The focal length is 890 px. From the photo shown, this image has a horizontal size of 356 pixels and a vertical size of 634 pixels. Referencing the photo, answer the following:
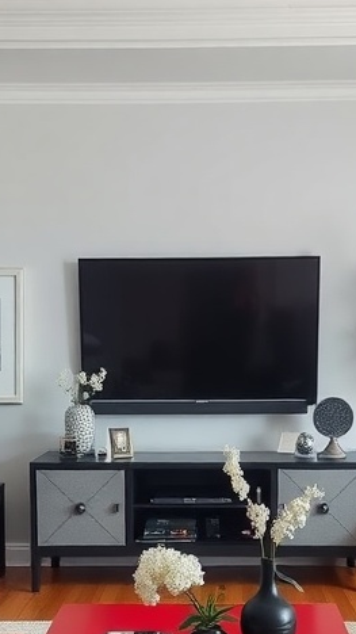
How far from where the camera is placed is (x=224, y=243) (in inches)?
190

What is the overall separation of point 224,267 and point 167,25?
1.24 m

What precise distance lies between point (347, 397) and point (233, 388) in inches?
24.6

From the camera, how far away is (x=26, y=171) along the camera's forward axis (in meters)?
4.88

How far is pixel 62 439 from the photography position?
457 centimetres

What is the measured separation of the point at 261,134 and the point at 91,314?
4.31 feet

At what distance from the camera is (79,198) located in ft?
16.0

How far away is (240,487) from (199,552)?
2.18 metres

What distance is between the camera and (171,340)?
15.6 ft

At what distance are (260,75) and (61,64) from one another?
993mm

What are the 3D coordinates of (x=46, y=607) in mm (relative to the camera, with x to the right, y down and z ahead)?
(-620, 1368, 4100)

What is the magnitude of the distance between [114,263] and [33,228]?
490 millimetres

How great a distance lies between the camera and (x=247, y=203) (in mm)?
4831

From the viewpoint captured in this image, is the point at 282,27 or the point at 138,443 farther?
the point at 138,443

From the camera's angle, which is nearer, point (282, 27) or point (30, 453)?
point (282, 27)

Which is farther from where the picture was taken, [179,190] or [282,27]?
[179,190]

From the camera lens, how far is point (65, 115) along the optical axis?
4.87 meters

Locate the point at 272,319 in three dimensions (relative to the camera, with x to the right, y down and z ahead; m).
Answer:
(0.51, 0.02, 4.76)

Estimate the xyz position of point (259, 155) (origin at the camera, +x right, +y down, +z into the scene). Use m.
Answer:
(0.43, -0.85, 4.83)

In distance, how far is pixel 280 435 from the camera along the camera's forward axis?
187 inches

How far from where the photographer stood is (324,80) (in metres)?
4.74
